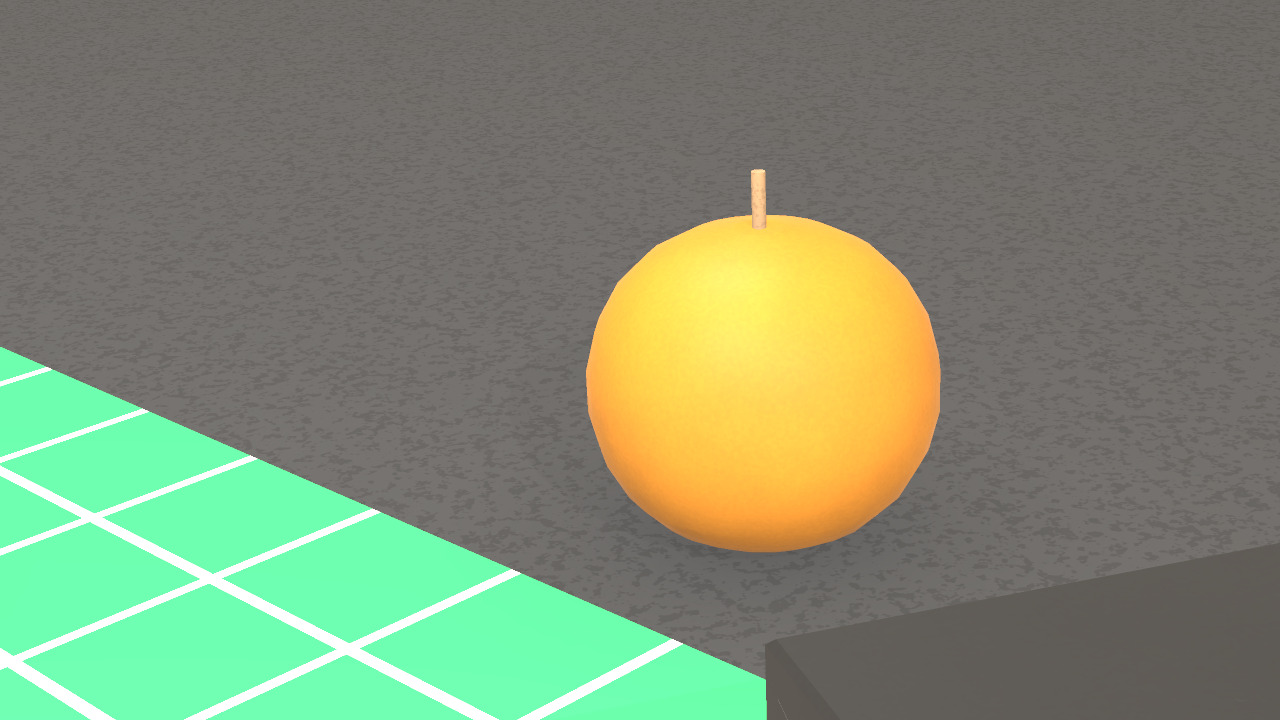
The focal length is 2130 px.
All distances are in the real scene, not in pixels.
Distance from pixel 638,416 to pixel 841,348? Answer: 36 mm or so.
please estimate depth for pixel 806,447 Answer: Approximately 354 mm.
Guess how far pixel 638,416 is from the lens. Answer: Around 361 mm.
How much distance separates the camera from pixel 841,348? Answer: It's roughly 354 mm from the lens.
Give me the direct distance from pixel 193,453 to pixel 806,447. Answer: It comes to 146 mm.
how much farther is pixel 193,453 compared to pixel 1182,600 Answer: Something like 240 mm.
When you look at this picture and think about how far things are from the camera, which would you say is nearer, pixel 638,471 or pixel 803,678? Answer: Pixel 803,678 sits closer.
